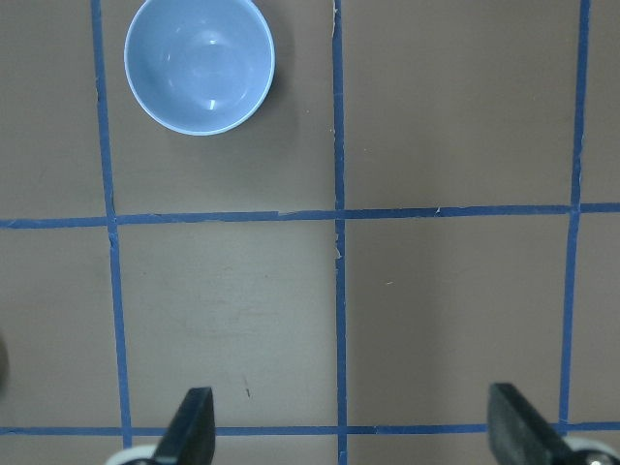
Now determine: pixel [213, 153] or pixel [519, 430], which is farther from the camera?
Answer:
pixel [213, 153]
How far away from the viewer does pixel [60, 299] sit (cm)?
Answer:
48.7
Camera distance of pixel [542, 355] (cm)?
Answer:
47.8
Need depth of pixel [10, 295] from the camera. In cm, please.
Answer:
48.8
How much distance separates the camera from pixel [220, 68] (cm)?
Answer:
44.2
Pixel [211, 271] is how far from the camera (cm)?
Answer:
47.8
